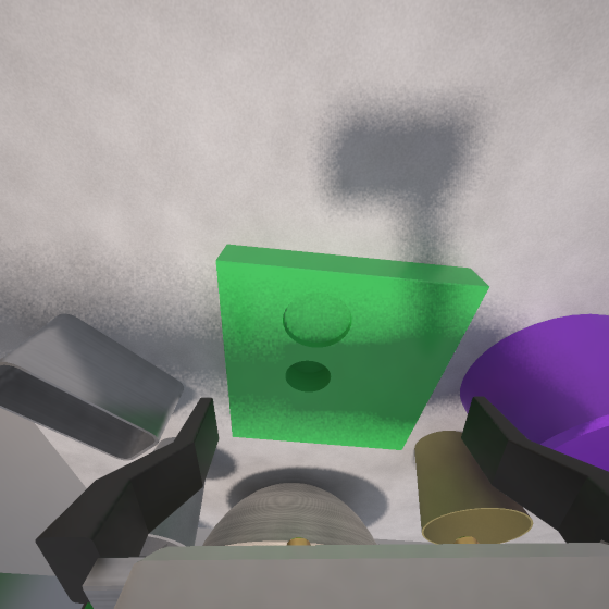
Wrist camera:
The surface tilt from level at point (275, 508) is 60 degrees.
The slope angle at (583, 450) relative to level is 90 degrees.
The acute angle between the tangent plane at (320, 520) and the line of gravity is 26 degrees.
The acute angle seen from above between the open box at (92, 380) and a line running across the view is 48 degrees.
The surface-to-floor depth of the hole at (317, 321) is 0.3 cm.
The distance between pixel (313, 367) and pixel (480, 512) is 15.1 cm.
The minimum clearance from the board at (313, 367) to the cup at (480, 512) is 2.0 cm.
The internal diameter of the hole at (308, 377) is 2.3 cm.
